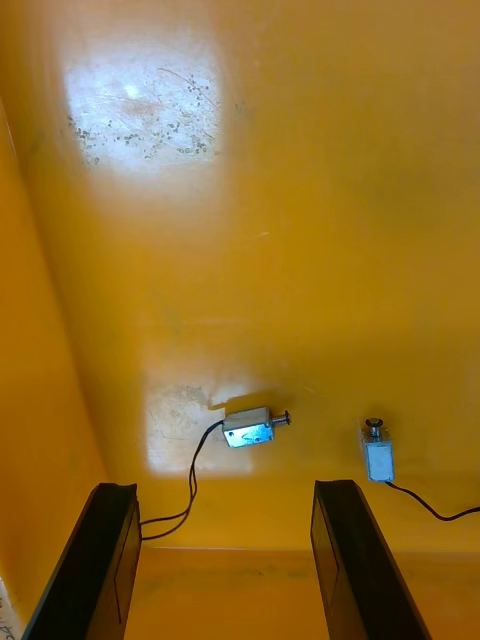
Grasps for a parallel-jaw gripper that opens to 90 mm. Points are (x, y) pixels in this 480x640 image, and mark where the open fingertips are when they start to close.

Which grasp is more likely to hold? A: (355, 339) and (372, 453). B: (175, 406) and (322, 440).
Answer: B

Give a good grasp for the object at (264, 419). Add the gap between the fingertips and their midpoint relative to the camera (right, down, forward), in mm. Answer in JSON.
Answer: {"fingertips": [[237, 394], [261, 454]], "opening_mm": 34, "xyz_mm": [9, 51, 175]}

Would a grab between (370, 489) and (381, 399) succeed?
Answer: No

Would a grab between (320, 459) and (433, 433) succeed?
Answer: Yes

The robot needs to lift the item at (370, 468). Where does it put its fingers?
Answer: [[336, 449], [415, 441]]

